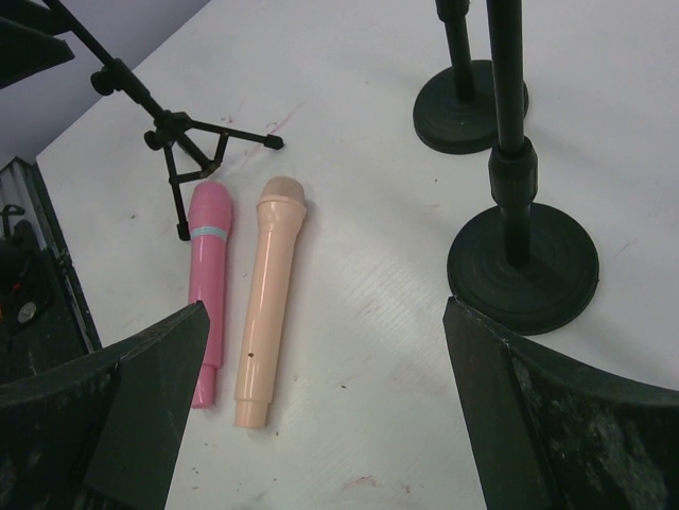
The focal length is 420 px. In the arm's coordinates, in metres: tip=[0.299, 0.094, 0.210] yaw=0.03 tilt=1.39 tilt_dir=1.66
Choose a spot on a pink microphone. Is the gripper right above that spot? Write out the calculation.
Pink microphone: at (210, 211)
Where the gripper would land: (426, 403)
Gap right in the image ≈ -0.197 m
Gap up in the image ≈ 0.200 m
Image right, in the arm's axes = (cos(yaw), sin(yaw)) = (cos(0.03), sin(0.03)) = (1.000, 0.030)
Image up, in the arm's axes = (-sin(yaw), cos(yaw)) = (-0.030, 1.000)
Move = gap right * image right + gap up * image up = -0.197 * (1.000, 0.030) + 0.200 * (-0.030, 1.000) = (-0.203, 0.194) m
New position = tip + move = (0.299, 0.094) + (-0.203, 0.194) = (0.096, 0.288) m
Length of the move = sqrt((-0.203)^2 + 0.194^2) = 0.281 m
Lined up (within 0.02 m)? 0.281 >= 0.02, so no
